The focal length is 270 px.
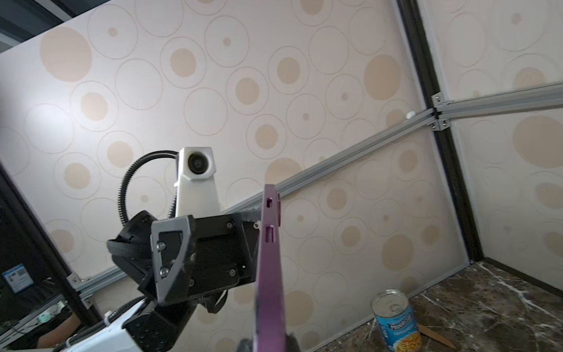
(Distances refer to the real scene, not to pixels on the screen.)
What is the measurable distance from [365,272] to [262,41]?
2.121ft

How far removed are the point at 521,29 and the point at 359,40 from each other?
312 mm

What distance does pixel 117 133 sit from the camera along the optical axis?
2.055ft

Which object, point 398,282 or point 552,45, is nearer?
point 552,45

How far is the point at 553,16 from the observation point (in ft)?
1.566

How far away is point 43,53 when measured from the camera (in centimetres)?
58.5

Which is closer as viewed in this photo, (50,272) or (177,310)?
(177,310)

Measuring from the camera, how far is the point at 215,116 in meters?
0.666

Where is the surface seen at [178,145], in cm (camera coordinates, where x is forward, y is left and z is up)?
(65.6, 24.9, 6.7)

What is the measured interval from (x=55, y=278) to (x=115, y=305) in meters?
0.149

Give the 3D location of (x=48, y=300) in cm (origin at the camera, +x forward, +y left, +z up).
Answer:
(76.4, 70.2, -35.1)

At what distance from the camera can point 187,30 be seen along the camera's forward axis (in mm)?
635

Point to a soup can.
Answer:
(395, 321)

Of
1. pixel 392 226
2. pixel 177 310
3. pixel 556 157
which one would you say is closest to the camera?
pixel 177 310

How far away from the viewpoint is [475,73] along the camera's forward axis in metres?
0.639

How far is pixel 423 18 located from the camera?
0.716 meters

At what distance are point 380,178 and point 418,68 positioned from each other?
27.8 centimetres

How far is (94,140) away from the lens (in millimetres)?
619
